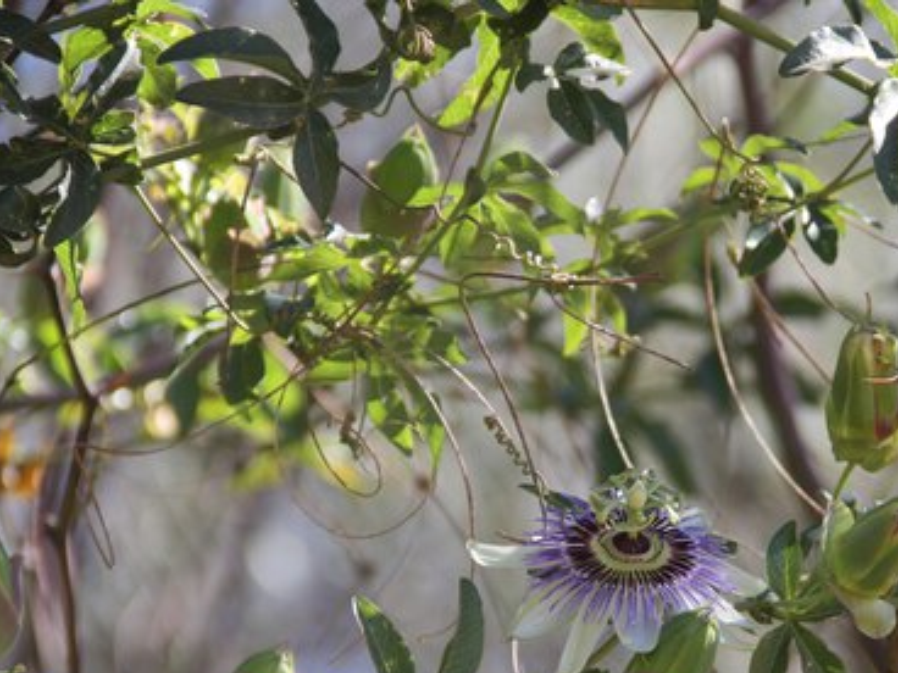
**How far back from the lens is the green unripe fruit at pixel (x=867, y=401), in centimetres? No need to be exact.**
86 centimetres

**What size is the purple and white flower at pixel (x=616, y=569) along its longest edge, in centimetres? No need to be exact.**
7 centimetres

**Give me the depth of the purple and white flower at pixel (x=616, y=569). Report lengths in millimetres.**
872 millimetres

